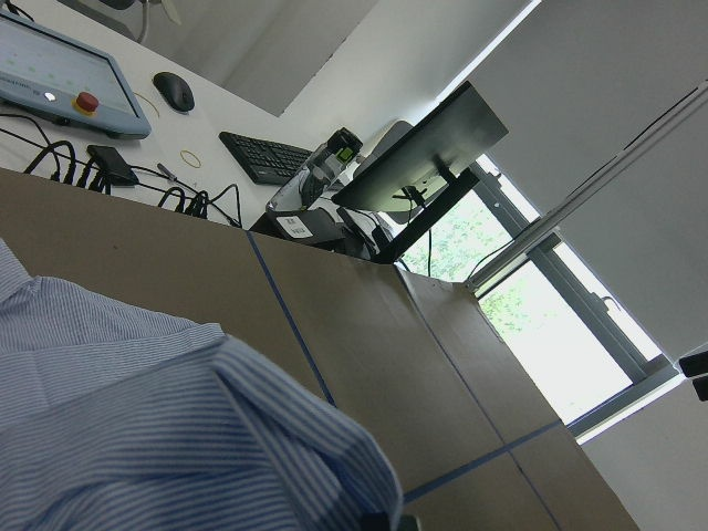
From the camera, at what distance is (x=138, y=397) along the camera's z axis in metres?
0.196

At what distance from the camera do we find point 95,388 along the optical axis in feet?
1.269

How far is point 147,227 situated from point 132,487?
43.4cm

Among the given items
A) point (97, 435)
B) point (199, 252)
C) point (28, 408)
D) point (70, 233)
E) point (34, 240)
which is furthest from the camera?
point (199, 252)

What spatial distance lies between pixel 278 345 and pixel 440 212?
2.149 ft

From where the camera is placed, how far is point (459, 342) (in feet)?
3.428

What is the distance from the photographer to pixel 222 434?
0.178m

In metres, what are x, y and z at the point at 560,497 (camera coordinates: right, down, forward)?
(0.358, 0.398, 0.893)

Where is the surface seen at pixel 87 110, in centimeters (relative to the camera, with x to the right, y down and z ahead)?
(-39.6, -23.6, 76.3)

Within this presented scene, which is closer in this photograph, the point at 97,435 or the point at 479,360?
the point at 97,435

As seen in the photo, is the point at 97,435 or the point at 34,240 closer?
the point at 97,435

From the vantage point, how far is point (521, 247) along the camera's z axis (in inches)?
50.60

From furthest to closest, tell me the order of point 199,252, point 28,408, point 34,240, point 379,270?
point 379,270, point 199,252, point 34,240, point 28,408

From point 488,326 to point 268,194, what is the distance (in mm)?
622

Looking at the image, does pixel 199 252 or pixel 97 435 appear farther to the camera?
pixel 199 252

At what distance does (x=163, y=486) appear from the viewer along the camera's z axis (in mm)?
176

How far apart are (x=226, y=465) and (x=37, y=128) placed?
70.6 cm

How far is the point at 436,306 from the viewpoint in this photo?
3.573ft

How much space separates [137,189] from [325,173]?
0.363 meters

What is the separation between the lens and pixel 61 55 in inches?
32.32

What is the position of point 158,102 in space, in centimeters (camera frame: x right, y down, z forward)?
(-39.2, -33.3, 103.0)

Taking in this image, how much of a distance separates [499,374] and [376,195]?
1.514 feet

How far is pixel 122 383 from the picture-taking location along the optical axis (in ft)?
0.708
